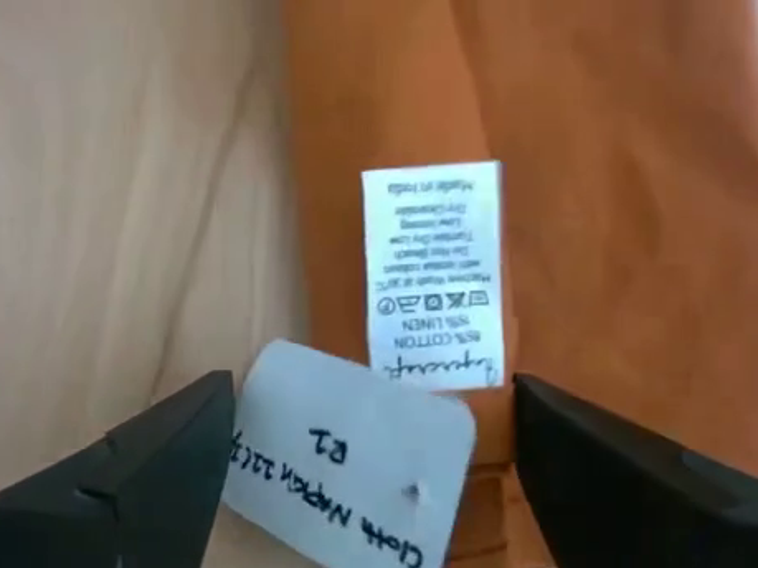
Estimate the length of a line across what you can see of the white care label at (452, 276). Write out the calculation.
Actual span: about 2.7 cm
Opposite edges: (365, 279), (501, 275)
Span in pixels = sqrt((501 - 365)^2 + (279 - 275)^2) = 136 px
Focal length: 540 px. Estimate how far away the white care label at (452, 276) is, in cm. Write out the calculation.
Depth = focal length * actual span / span in pixels = 540 * 2.7 / 136 = 10.7 cm
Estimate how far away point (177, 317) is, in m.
0.11
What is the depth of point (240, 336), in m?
0.12
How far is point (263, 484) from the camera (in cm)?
10.0
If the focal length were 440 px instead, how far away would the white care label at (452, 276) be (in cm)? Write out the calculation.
Depth = focal length * actual span / span in pixels = 440 * 2.7 / 136 = 8.7 cm
